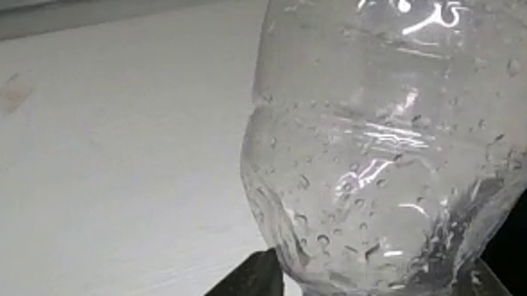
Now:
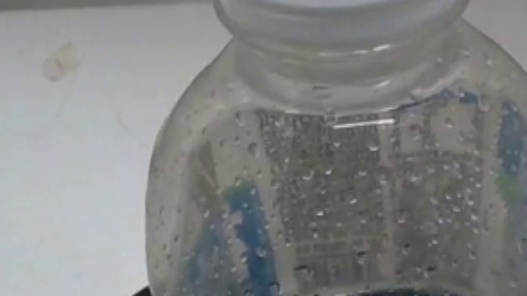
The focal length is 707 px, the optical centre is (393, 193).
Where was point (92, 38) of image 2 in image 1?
[37, 66]
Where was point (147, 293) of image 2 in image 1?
on the gripper
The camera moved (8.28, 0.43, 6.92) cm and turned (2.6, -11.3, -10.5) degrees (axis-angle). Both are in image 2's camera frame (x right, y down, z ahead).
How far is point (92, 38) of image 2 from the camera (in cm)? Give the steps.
In image 1: (37, 66)
Lens distortion: small
With the camera's turn undone = (37, 66) rotated by (-2.6, 11.3, 10.5) degrees = (223, 61)
Parallax in x = 223 - 92 = 131 px
Pixels from centre = 223 - 393 = -170 px
Depth = (focal length * move right - pixels from centre * move ahead) / parallax = (707 * 8.28 - (-170) * 6.92) / 131 = (5853.96 - (-1176.4)) / 131 = 7030.36 / 131 = 53.7 cm
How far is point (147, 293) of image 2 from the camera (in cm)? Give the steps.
In image 1: it moves with the camera, so can't triangulate
Estimated depth ≈ 11.5 cm
